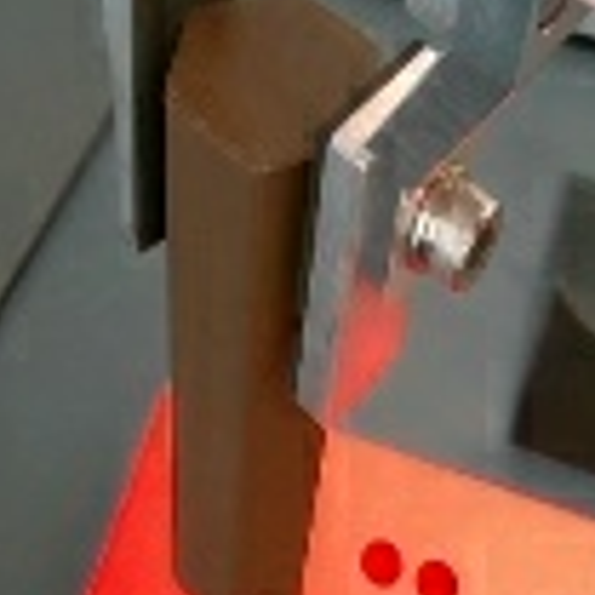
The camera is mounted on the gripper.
1. Measure the spot at (529, 100) to the spot at (191, 477), straight line. Use centimetres.
41.6
2. Check which of the spot at (489, 351) and the spot at (191, 477) is farther from the camera.
spot at (489, 351)
3. Checking: how far is the spot at (340, 477) from the spot at (254, 185) (centimetres)?
22.5
4. Estimate depth: the spot at (254, 185). Use centimetres.
12.5
5. Tell me the distance from the viewpoint to the spot at (317, 237). Use centimetres.
12.5
6. quick check: the spot at (340, 477) or the spot at (471, 82) closer to cam?
spot at (471, 82)
7. Distance, the spot at (317, 237) to the spot at (471, 82) (centimetres)?
2.7
8. How far away does the spot at (529, 100) sit from the point where this was shot (centimetres)?
54.5
